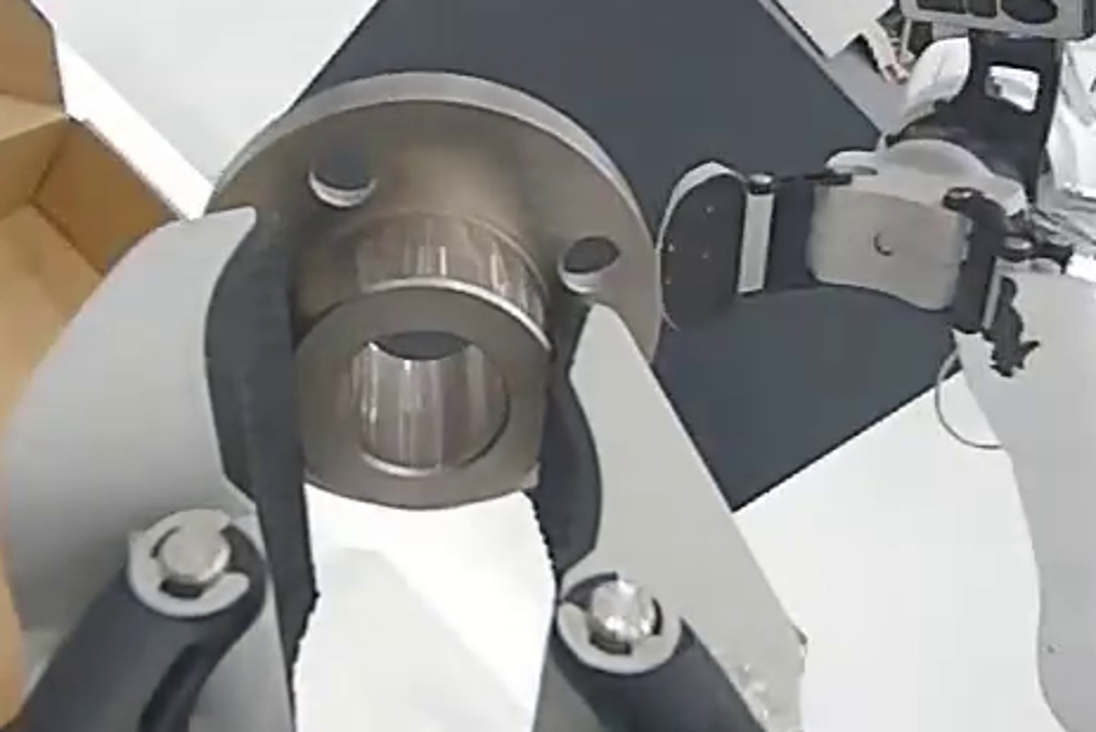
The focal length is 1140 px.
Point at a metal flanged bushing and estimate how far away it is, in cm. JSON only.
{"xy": [439, 221], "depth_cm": 13.3}
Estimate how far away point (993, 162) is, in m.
0.43
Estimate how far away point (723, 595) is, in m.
0.10
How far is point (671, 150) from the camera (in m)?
1.22
